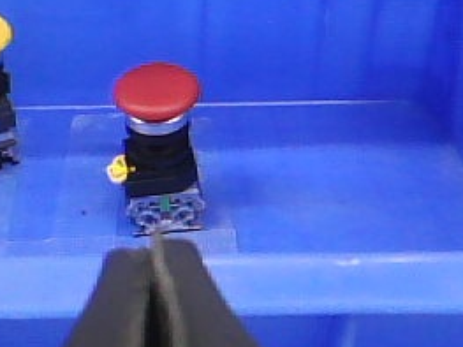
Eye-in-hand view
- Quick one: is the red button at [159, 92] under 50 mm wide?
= yes
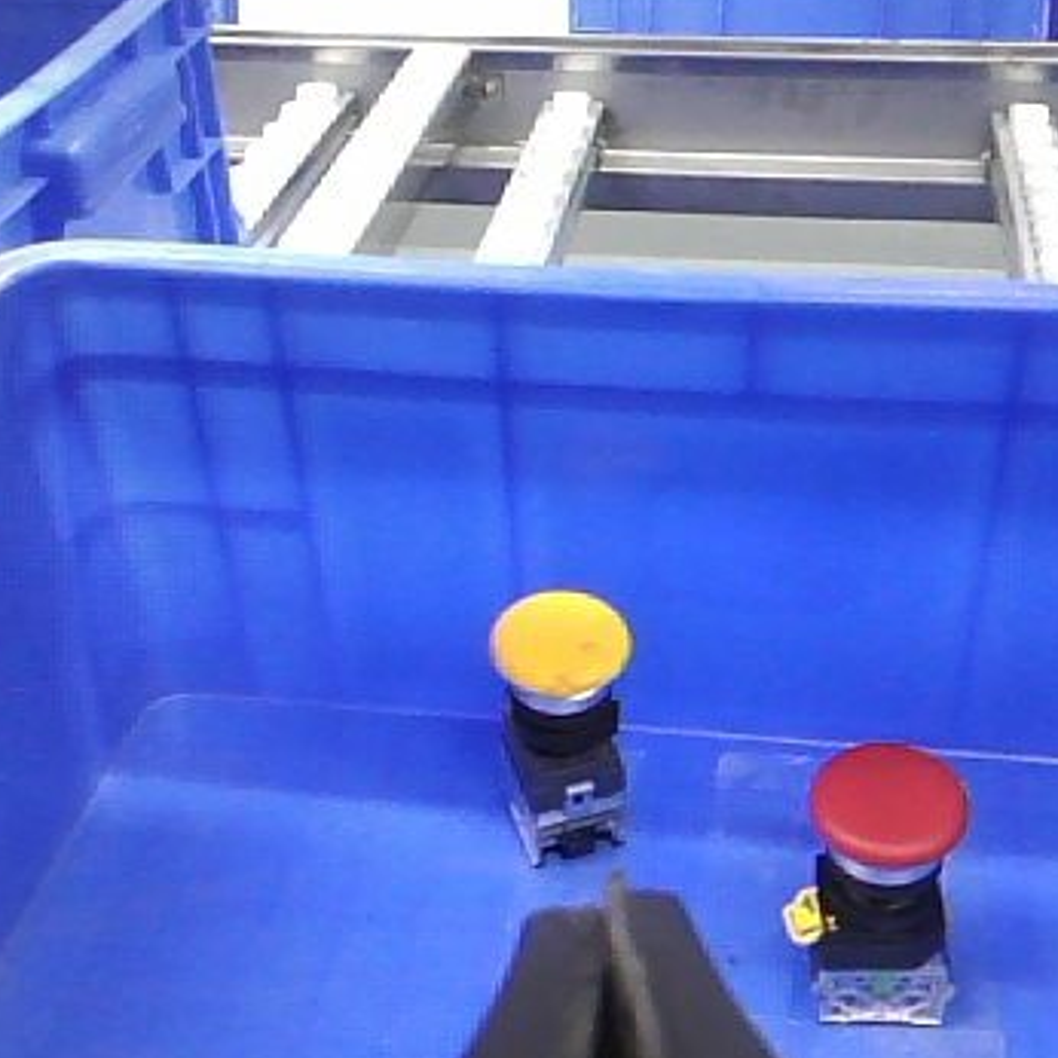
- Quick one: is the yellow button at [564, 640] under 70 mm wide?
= yes
